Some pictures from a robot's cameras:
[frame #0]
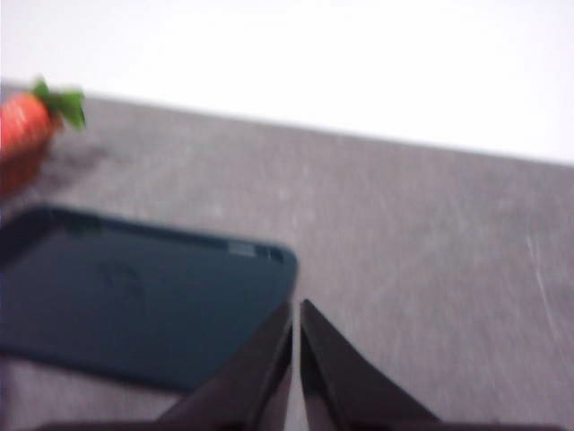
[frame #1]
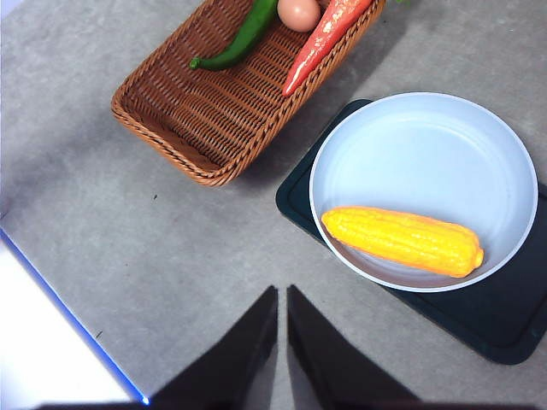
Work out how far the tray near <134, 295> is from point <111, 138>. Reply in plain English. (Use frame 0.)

Roughly 0.359 m.

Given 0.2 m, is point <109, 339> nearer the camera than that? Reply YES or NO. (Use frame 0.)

NO.

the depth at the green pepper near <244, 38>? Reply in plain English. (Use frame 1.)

0.466 m.

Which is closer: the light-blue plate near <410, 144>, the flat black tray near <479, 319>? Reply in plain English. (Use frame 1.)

That's the flat black tray.

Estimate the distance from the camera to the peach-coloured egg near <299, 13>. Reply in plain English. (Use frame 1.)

Around 0.446 m.

